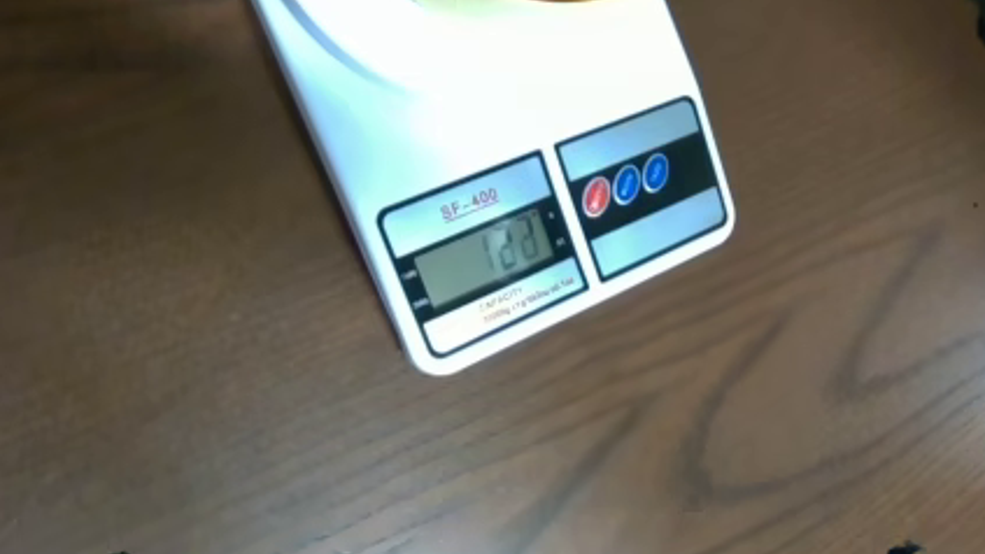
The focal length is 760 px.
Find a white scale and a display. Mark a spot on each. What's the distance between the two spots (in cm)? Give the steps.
White scale: pixel (513, 140), depth ≈ 27.4 cm
Display: pixel (487, 257), depth ≈ 27.3 cm
Offset in the image plane ≈ 4.3 cm
Depth offset = 27.4 − 27.3 = 0.1 cm
Distance = √(offset in the image plane² + depth offset²) = √(4.3² + 0.1²) = 4.3 cm
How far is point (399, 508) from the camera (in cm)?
27.5
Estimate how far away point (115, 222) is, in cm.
24.4
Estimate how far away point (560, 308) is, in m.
0.29
